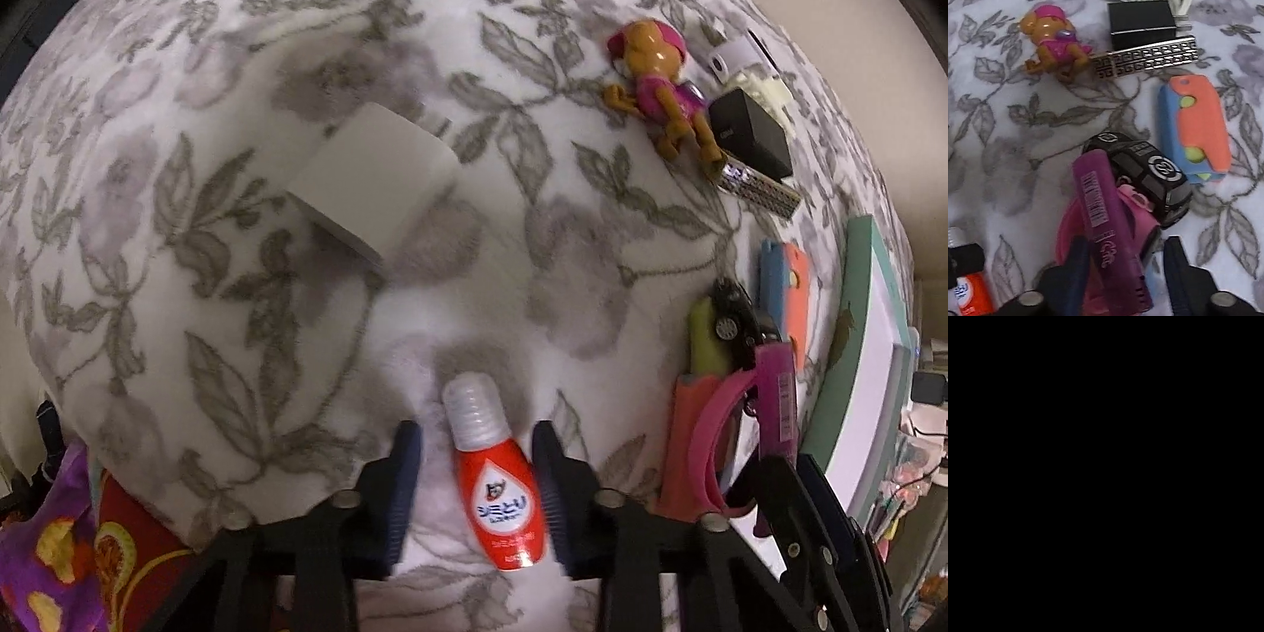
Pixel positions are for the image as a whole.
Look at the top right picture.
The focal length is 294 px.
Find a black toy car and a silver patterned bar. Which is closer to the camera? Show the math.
Black toy car: at (1149, 177), depth ≈ 15.2 cm
Silver patterned bar: at (1147, 59), depth ≈ 20.5 cm
Depths: 15.2 < 20.5
Answer: black toy car
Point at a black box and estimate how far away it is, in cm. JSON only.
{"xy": [1140, 24], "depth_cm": 20.3}
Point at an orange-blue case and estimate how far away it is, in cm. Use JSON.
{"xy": [1195, 128], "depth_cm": 17.3}
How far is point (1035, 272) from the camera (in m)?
0.173
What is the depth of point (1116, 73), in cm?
20.9
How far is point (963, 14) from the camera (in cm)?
28.7
